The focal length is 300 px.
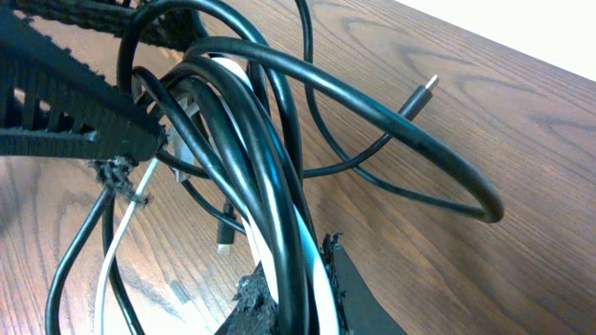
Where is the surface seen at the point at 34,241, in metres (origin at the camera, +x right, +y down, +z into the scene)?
(-0.282, 0.082, 0.324)

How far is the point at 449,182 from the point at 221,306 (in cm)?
26.1

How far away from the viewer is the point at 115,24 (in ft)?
0.393

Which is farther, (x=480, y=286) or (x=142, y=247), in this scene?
(x=142, y=247)

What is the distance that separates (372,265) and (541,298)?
14.2 centimetres

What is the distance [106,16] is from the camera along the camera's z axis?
117 mm

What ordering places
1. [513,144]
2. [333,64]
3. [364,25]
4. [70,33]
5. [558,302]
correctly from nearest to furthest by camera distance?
[558,302]
[513,144]
[333,64]
[364,25]
[70,33]

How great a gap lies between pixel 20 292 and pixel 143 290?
5.01 inches

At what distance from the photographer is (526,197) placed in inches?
12.00

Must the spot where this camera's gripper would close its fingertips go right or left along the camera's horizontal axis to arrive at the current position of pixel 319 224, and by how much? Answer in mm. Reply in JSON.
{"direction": "right", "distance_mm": 25}

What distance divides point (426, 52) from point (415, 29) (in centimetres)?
5.7

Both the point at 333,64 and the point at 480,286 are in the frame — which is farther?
the point at 333,64

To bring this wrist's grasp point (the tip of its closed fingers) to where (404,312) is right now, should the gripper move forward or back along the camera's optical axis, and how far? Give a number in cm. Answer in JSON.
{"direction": "forward", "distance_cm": 16.4}

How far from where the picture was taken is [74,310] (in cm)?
28.2

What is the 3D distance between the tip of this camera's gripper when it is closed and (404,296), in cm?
21.2

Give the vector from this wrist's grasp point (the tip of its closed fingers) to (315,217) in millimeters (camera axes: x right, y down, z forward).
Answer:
(21, 18, 218)

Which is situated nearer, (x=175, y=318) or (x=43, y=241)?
(x=175, y=318)

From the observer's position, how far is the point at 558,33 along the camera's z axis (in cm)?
37.6

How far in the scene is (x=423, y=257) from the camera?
28.2cm

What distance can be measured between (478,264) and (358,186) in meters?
0.131

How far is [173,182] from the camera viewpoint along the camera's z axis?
349mm

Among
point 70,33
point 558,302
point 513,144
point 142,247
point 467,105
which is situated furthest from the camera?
point 70,33

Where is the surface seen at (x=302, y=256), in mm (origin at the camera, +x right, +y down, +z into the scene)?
(1, 19, 62)

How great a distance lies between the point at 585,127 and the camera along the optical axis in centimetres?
34.5

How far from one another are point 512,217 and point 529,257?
0.128 ft

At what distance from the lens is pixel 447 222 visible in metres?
0.297

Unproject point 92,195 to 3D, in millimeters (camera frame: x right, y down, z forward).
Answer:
(-235, 35, 348)
